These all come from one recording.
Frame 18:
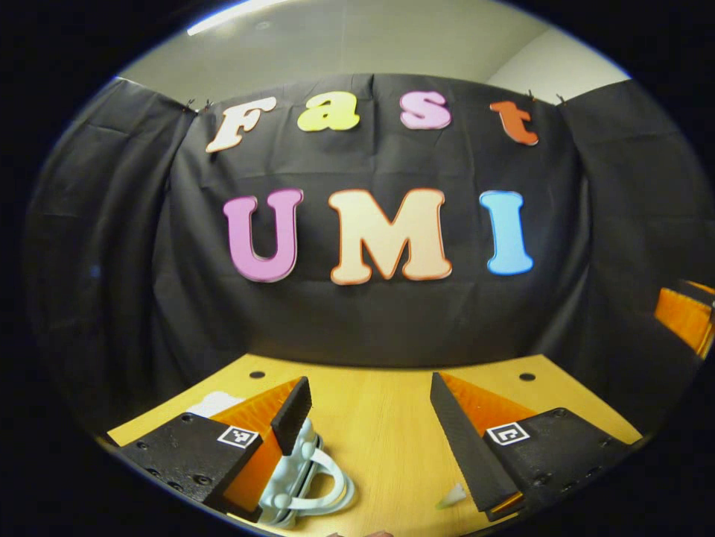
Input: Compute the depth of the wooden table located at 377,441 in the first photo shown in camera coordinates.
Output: approx. 36.2 centimeters
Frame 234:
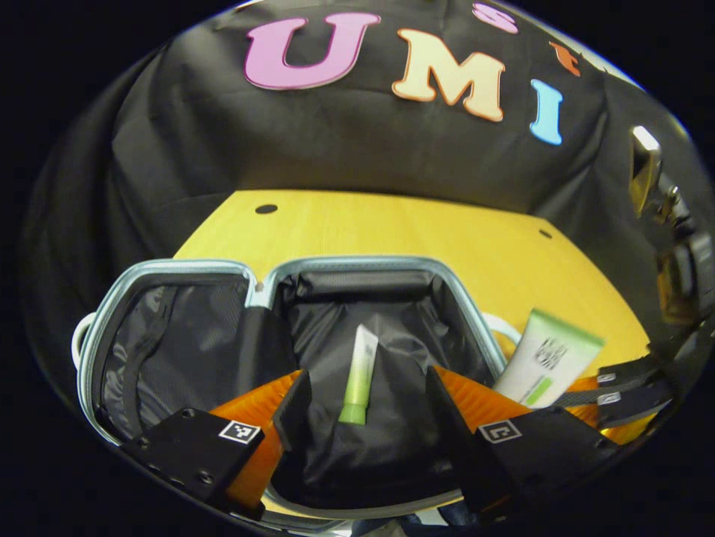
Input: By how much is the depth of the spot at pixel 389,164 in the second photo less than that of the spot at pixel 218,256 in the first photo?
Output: 17.9 centimeters
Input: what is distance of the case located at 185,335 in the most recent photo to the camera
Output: approx. 20.7 centimeters
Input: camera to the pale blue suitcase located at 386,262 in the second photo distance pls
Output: approx. 29.7 centimeters
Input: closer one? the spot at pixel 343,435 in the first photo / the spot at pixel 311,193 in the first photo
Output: the spot at pixel 343,435 in the first photo
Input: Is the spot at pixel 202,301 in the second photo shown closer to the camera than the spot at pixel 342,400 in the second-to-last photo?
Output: yes
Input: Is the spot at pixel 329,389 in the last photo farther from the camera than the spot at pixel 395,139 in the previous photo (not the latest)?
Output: no
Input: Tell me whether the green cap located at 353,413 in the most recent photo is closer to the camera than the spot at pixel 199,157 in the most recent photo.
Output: yes
